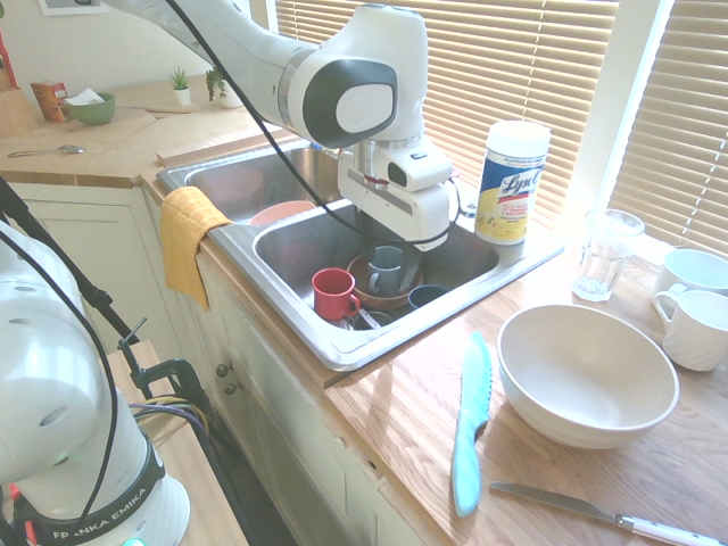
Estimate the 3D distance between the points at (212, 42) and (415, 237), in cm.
29.9
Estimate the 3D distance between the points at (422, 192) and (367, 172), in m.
0.076
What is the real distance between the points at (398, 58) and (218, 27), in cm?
17.7
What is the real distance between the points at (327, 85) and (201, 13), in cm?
13.4
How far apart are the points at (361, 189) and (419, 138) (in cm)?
12.3
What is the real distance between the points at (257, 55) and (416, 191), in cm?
22.2
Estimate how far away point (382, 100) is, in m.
0.440
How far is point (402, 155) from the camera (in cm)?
50.9
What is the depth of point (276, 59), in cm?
45.2
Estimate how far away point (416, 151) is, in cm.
51.6
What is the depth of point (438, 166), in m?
0.505
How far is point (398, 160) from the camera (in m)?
0.503
